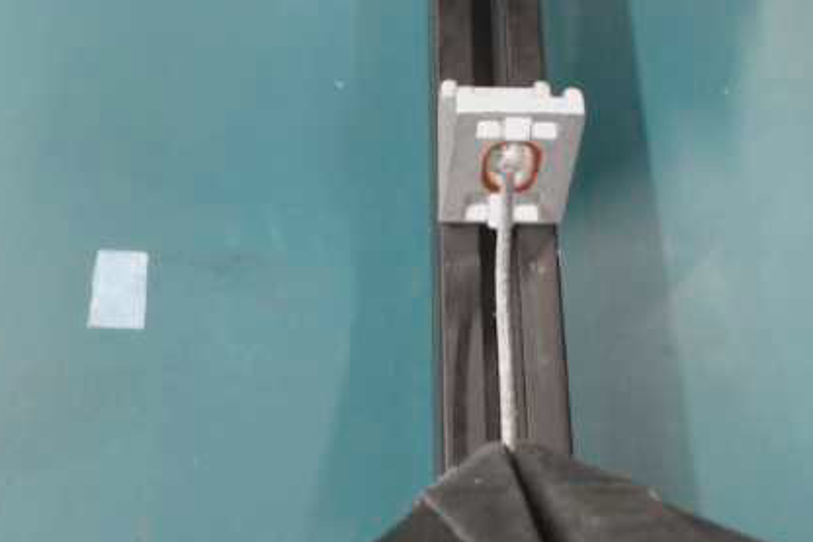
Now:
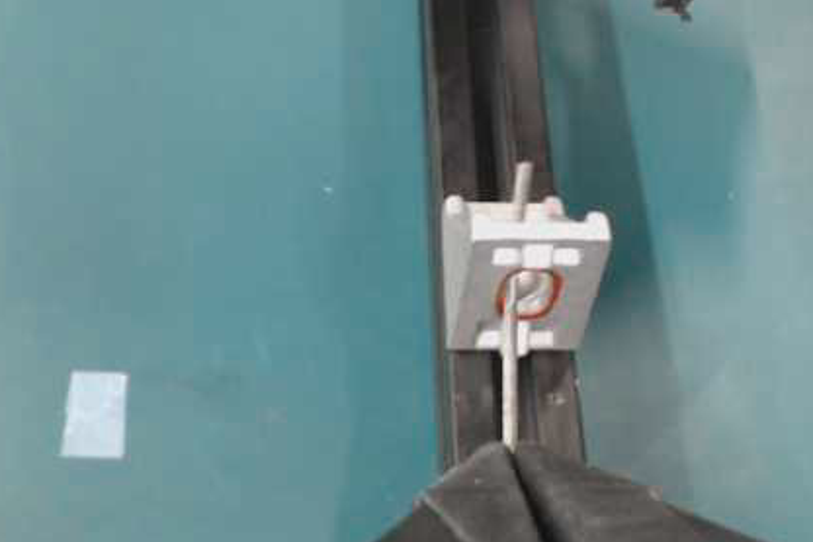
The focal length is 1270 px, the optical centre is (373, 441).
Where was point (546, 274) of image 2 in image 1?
[526, 147]
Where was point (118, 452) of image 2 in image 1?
[139, 325]
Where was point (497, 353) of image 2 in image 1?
[485, 227]
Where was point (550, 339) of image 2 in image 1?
[534, 213]
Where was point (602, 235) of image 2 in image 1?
[578, 109]
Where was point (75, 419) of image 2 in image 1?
[100, 293]
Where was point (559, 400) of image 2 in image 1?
[541, 269]
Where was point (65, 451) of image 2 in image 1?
[91, 321]
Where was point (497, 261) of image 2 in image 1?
[480, 134]
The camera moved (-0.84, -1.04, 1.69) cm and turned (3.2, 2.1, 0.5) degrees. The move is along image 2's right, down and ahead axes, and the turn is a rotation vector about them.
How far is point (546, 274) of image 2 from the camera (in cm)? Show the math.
Match in image 1: (526, 147)
Lens distortion: small
With the camera's turn undone = (526, 147) rotated by (-3.2, -2.1, -0.5) degrees = (475, 221)
Shift in x = 475 - 546 = -71 px
Pixels from centre = 475 - 373 = 102 px
Depth = (focal length × move right - pixels from centre × move ahead) / shift = (1270 × (-0.84) - 102 × 1.69) / (-71) = (-1066.8 - 172.38) / (-71) = -1239.18 / (-71) = 17.5 cm
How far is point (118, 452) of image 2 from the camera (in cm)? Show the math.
Match in image 1: (139, 325)
Lens distortion: small
With the camera's turn undone = (139, 325) rotated by (-3.2, -2.1, -0.5) degrees = (91, 398)
Shift in y = 398 - 452 = -54 px
Pixels from centre = 398 - 441 = -43 px
Depth = (focal length × move down - pixels from centre × move ahead) / shift = (1270 × (-1.04) - (-43) × 1.69) / (-54) = (-1320.8 - (-72.67)) / (-54) = -1248.13 / (-54) = 23.1 cm
